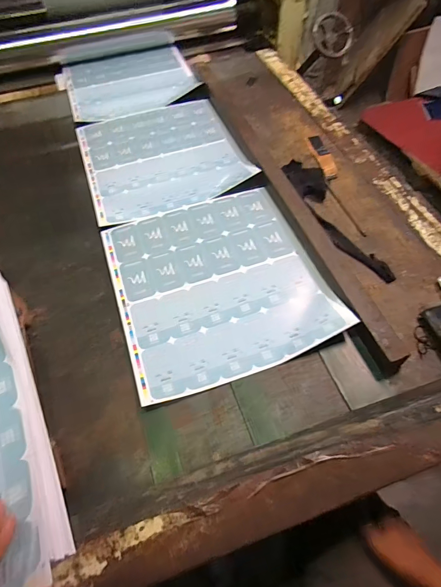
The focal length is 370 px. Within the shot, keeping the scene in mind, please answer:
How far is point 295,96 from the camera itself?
1046 millimetres

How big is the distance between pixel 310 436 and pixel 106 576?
0.303 m

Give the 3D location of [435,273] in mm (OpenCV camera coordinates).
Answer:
(387, -36, 672)

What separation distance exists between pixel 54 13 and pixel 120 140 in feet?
1.579

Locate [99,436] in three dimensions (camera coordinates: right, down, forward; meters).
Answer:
(-0.177, 0.209, 0.547)

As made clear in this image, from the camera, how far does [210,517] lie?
46.4 cm

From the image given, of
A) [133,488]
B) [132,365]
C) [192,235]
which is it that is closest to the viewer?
[133,488]

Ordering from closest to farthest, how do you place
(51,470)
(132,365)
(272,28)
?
(51,470)
(132,365)
(272,28)

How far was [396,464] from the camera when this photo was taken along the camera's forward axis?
48.8 cm

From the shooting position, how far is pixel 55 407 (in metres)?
0.566

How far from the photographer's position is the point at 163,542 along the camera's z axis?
1.485 feet

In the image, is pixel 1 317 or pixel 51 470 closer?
pixel 51 470

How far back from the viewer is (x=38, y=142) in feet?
3.043

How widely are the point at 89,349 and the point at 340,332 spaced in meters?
0.409

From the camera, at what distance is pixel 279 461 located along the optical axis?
1.627ft

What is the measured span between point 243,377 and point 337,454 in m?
0.169

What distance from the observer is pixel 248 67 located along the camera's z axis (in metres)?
1.139

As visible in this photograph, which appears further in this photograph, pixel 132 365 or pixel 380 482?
pixel 132 365

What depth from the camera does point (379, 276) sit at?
0.677 meters

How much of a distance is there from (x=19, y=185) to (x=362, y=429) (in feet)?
2.733

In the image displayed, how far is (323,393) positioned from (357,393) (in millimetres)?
52

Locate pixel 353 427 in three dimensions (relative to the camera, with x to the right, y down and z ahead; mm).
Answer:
(187, 189, 526)

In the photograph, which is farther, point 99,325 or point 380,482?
point 99,325
